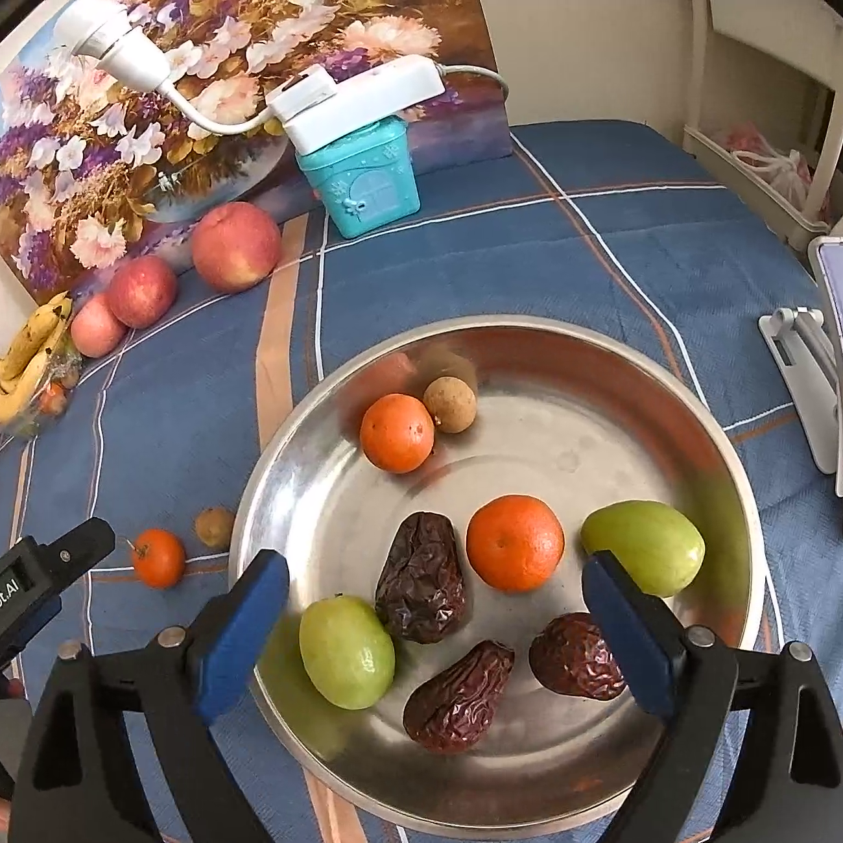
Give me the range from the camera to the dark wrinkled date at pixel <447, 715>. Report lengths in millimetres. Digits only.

124

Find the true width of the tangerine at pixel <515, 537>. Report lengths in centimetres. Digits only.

3.7

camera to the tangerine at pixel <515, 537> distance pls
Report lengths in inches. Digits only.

5.6

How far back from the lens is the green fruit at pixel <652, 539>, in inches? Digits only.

5.1

